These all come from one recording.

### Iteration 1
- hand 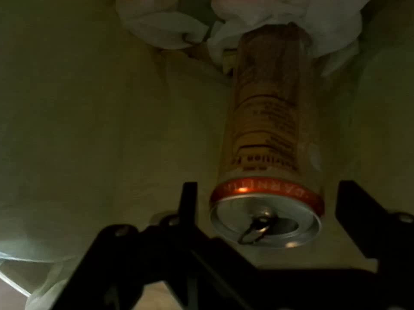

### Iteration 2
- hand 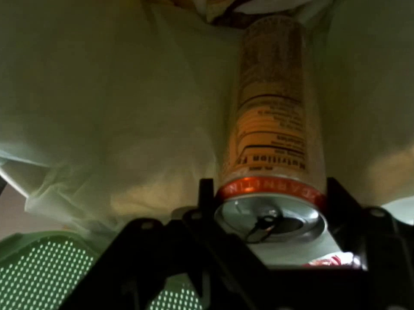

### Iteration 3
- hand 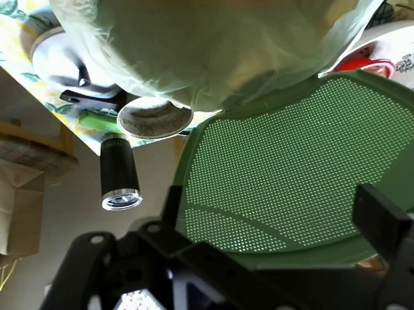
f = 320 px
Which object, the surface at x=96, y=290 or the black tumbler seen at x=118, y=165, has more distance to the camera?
The black tumbler seen at x=118, y=165, it's more distant.
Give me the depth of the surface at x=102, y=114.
It's about 67.4 cm away.
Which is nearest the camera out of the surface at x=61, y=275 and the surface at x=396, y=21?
the surface at x=61, y=275
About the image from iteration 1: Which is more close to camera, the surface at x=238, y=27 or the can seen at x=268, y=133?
The can seen at x=268, y=133 is closer.
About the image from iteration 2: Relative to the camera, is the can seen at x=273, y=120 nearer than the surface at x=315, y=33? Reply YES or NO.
YES
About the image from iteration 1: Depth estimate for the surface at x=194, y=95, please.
Somewhere near 23.9 cm.
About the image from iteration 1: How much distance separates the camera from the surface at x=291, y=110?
The surface at x=291, y=110 sits about 15.9 cm away.
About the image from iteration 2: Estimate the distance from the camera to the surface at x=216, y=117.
20.1 cm from the camera.
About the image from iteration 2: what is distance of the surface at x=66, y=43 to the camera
That's 20.0 cm.
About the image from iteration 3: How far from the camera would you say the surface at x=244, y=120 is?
About 35.6 cm from the camera.
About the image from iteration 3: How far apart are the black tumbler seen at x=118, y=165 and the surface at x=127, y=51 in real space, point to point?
My estimate is 46.7 cm.
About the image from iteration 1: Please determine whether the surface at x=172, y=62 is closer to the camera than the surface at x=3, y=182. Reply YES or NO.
NO
